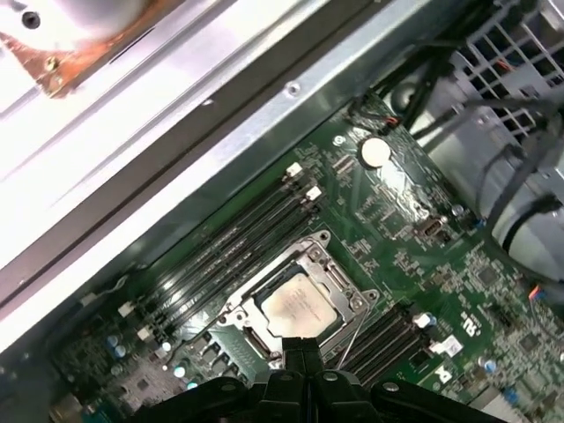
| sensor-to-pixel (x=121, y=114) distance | 10.7 in |
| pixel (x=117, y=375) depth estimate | 9.8 in |
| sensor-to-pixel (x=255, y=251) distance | 9.8 in |
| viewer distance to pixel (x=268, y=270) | 9.8 in |
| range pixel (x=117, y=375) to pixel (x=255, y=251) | 5.3 in |
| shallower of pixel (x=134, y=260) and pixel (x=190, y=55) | pixel (x=134, y=260) |
